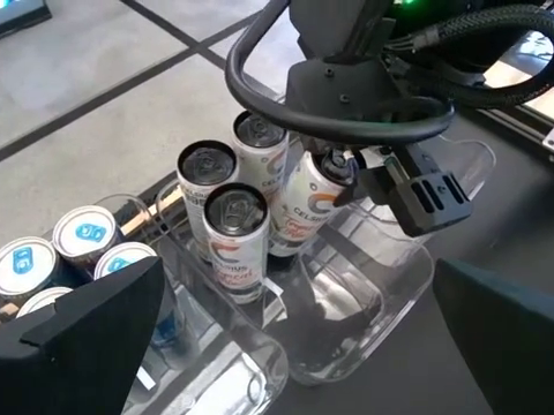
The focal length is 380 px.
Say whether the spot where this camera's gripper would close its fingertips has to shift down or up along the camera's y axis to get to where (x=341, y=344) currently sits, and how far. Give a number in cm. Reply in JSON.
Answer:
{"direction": "down", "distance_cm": 13.1}

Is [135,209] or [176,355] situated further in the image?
[135,209]

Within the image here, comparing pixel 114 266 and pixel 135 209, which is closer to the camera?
pixel 114 266

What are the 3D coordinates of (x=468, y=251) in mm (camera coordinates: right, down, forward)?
(249, 58, 494)

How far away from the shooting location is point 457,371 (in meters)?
0.406

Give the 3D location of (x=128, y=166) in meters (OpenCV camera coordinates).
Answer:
(-0.634, -0.174, 1.577)

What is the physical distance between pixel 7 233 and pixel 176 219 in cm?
125.8

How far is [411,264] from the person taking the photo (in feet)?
1.565

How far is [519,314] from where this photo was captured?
0.076 metres

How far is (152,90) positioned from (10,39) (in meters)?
0.990

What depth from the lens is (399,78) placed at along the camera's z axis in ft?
0.740

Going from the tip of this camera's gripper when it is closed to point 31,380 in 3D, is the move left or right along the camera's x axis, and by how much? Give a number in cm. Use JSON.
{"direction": "left", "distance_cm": 4.3}

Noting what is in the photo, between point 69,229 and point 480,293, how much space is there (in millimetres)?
321

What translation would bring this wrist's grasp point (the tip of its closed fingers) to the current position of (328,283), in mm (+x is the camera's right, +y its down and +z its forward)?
(56, 71, 346)

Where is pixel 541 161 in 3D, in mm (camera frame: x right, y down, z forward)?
(414, -71, 594)

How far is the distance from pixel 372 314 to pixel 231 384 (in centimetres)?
17.7

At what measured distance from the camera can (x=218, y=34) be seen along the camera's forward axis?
2.155 metres

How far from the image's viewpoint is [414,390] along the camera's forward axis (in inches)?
15.48

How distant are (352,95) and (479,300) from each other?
0.520 ft

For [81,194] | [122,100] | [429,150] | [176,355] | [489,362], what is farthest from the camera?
[122,100]

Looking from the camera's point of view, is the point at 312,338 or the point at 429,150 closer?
the point at 312,338

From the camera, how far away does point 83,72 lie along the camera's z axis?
192.2cm

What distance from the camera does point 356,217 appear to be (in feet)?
1.681

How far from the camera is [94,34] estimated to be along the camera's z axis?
211.9cm

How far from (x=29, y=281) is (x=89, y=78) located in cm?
191.8

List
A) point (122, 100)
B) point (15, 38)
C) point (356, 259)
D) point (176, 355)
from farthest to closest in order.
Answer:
point (15, 38), point (122, 100), point (356, 259), point (176, 355)

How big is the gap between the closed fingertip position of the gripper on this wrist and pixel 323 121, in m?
0.092
